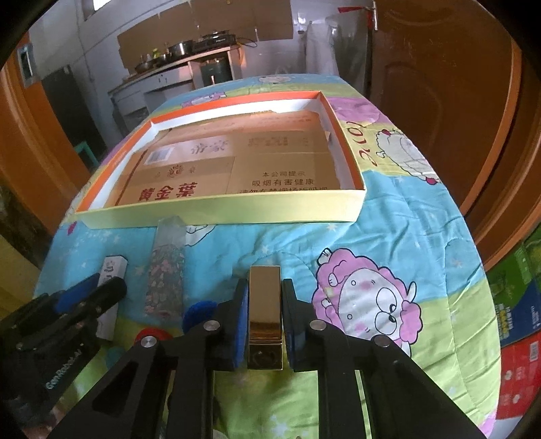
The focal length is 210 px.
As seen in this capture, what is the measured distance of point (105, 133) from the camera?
1.848 m

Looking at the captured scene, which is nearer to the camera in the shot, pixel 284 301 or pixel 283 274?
pixel 284 301

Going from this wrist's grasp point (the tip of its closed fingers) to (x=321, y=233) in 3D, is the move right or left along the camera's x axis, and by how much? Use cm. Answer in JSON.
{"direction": "right", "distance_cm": 3.8}

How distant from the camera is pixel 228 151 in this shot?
0.224 meters

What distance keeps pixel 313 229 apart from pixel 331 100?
11.73 inches

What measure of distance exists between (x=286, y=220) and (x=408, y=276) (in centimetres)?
10.0

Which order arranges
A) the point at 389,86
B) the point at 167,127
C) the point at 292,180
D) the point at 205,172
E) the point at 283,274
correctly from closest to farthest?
the point at 283,274 < the point at 292,180 < the point at 205,172 < the point at 167,127 < the point at 389,86

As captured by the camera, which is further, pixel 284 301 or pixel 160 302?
pixel 160 302

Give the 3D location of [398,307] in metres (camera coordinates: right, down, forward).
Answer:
(0.085, 0.049, 0.109)

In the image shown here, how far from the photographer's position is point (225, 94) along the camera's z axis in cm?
40.4

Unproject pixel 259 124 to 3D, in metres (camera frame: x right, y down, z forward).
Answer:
(-0.010, -0.146, 0.259)

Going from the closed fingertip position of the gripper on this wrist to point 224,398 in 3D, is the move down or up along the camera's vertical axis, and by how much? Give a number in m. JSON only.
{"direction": "down", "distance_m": 0.061}

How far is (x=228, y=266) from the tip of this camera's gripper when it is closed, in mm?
33

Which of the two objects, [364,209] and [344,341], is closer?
[344,341]

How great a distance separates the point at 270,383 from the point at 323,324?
0.188ft

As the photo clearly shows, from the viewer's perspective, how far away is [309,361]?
59 mm

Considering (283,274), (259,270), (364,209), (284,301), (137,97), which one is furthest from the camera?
(137,97)

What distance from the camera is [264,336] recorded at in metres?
0.089

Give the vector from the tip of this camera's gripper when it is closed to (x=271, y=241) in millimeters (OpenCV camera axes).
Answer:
(2, -29, 20)

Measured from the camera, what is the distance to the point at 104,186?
21.4 centimetres

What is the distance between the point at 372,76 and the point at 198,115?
993 millimetres

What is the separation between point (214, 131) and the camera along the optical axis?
26.6 centimetres

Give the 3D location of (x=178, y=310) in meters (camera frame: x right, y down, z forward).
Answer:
(-0.058, 0.052, 0.121)

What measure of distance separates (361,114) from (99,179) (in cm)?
39.6

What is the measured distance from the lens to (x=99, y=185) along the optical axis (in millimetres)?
207

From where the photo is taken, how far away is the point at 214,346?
0.066m

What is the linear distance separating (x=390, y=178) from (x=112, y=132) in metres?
2.901
